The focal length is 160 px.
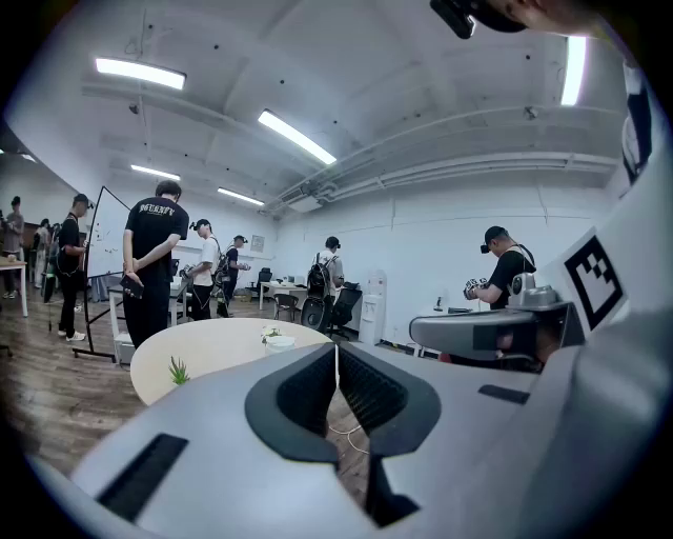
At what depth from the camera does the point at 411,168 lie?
205.5 centimetres

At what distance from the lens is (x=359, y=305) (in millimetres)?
2901

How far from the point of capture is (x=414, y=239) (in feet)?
8.003

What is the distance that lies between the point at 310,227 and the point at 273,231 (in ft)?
6.209

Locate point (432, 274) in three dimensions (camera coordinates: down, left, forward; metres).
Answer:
(0.118, -1.492, 2.197)

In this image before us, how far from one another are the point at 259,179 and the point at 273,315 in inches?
132.80

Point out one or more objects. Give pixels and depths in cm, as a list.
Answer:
- bottle [279, 342]: 39.5 cm
- table [221, 342]: 64.4 cm

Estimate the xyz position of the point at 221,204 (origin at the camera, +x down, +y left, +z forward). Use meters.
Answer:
(-1.786, 3.285, 3.826)

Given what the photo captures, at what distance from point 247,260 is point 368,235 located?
3903 millimetres

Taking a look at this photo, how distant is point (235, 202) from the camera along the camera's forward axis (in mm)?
4124

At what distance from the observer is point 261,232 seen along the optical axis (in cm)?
496.9

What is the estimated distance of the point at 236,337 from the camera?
737 millimetres

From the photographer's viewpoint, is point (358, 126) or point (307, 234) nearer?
point (358, 126)

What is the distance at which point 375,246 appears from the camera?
9.523ft

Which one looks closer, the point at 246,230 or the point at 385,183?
the point at 385,183

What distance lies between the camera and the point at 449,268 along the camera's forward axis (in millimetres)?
2041

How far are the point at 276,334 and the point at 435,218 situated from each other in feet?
8.851

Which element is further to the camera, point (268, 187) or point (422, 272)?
point (268, 187)
